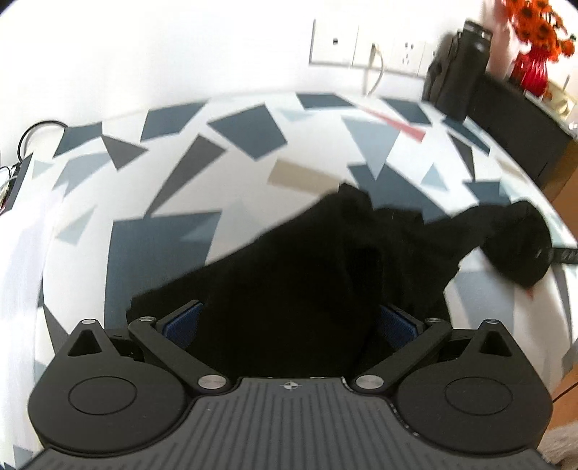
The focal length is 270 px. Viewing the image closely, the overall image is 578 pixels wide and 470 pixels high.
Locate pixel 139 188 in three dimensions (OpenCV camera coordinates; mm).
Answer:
(-168, -54, 259)

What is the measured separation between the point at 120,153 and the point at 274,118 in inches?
8.99

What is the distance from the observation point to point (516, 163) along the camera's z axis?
1.323ft

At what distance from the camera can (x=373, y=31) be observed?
1.211 ft

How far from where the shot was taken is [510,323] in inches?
7.47

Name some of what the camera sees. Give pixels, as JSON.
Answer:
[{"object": "black garment", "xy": [307, 282]}]

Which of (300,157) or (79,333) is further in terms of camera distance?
(300,157)

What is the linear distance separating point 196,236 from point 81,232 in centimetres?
13.5

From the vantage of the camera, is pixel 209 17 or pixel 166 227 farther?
pixel 209 17

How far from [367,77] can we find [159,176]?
42.4cm

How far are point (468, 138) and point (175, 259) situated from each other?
1.782 ft

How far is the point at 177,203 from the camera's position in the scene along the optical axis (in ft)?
0.819

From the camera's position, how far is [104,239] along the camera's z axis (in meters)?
0.215

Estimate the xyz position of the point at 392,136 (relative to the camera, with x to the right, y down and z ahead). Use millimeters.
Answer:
(153, -154, 370)

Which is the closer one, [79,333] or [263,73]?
[79,333]

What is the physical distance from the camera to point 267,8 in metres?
0.309

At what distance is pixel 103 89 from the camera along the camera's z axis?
1.052 ft

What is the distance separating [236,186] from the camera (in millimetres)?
271
